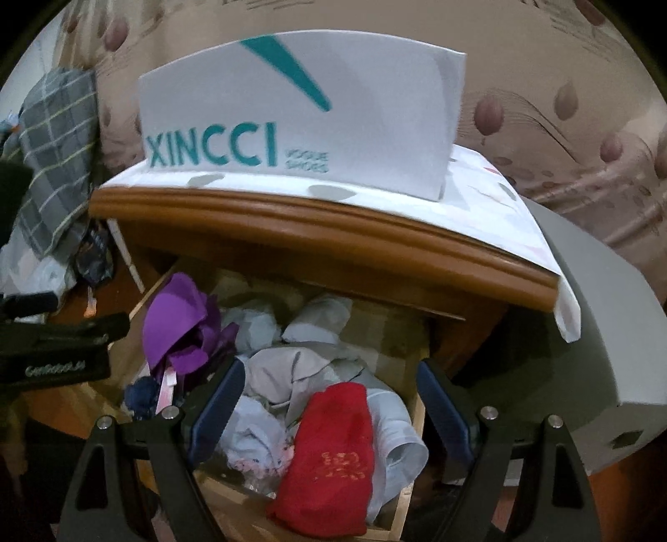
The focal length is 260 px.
Query: Using depth, how far is the white shoe box located at column 309, row 121 from the red garment located at column 334, row 455 in meters? Format: JSON
Result: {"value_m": 0.23}
Query: what is distance of the white shoe box located at column 309, row 121 to the camera
Measure in meters. Format: JSON
Result: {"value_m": 0.15}
Query: What is the direct line distance between point column 497, row 251 and point column 415, row 309 in meters? Format: JSON
Result: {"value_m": 0.09}
Query: Along the viewing direction, how far away is the red garment located at column 334, row 455 in meters? Format: JSON
Result: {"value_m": 0.15}
Query: How far back from the lens is point column 322, row 246 in meters? Format: JSON
Result: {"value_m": 0.15}
